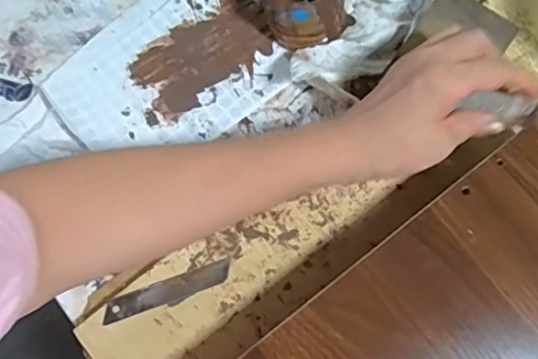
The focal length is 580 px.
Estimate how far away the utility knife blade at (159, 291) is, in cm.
43.4
